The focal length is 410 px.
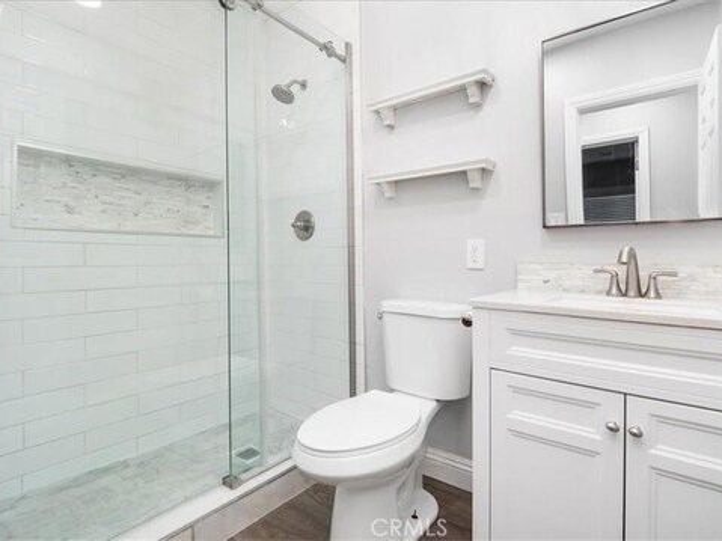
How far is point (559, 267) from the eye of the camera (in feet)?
4.50

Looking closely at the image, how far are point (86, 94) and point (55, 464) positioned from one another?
144 cm

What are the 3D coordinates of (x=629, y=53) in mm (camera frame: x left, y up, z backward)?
(-851, 688, -1231)

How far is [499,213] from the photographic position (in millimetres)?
1512

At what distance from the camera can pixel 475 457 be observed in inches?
45.8

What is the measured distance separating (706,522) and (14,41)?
96.3 inches

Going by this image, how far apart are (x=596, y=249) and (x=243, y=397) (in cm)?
141

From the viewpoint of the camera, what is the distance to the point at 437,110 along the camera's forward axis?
166 cm

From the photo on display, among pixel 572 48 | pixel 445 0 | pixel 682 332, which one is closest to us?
pixel 682 332

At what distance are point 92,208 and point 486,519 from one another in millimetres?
1871

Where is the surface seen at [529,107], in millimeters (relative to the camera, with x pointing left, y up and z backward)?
(-610, 585, -1430)

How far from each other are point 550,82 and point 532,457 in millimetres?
1205

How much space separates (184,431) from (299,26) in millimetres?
1888

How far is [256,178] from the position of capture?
5.69ft

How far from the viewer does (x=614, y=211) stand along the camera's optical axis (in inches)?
49.6

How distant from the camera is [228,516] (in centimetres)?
144

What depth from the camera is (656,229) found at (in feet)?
3.95

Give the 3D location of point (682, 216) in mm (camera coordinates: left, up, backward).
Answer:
(-962, 163, -1150)

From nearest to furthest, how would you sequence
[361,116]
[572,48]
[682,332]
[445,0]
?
1. [682,332]
2. [572,48]
3. [445,0]
4. [361,116]

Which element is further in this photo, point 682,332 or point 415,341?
point 415,341

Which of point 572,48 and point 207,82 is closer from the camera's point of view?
point 572,48

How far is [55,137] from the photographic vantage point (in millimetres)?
1651

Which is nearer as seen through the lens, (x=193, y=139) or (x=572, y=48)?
(x=572, y=48)
